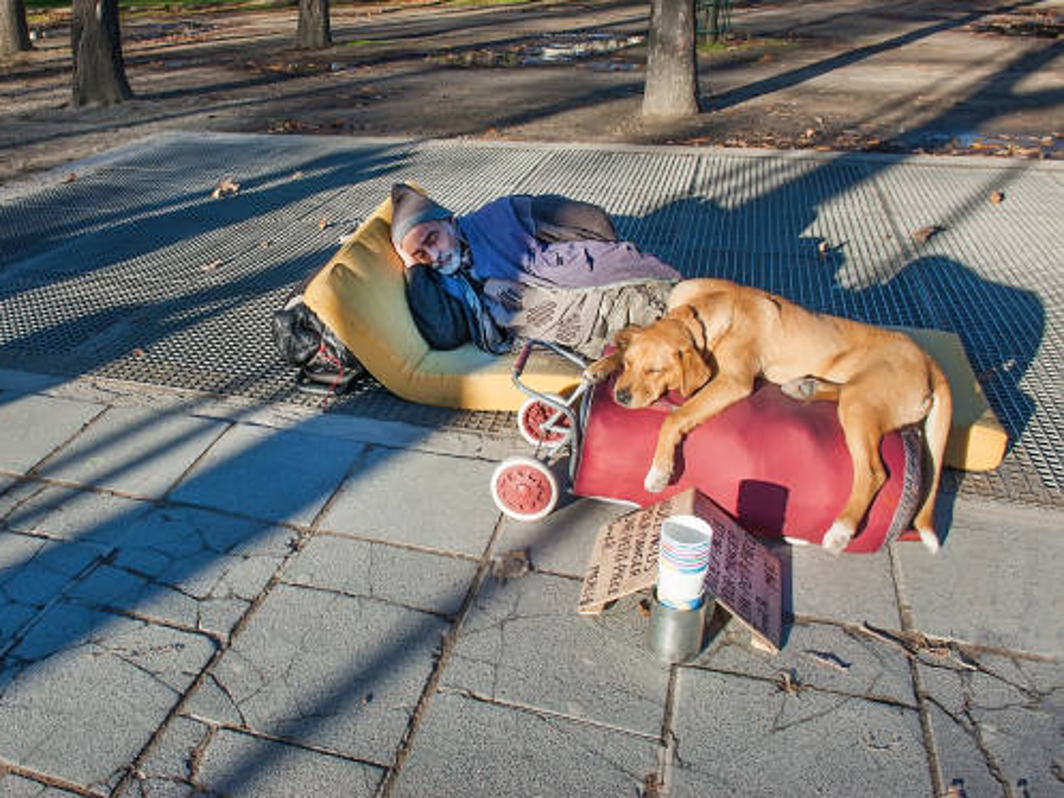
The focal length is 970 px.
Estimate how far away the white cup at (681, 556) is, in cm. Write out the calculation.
Edges: (687, 514), (680, 610)
Actual size ≈ 28.9 cm
Size in the image = √((687 - 680)² + (610 - 514)²) = 96 px
Distance from the camera = focal length · actual size / size in the image = 970 · 28.9 / 96 = 292.0 cm
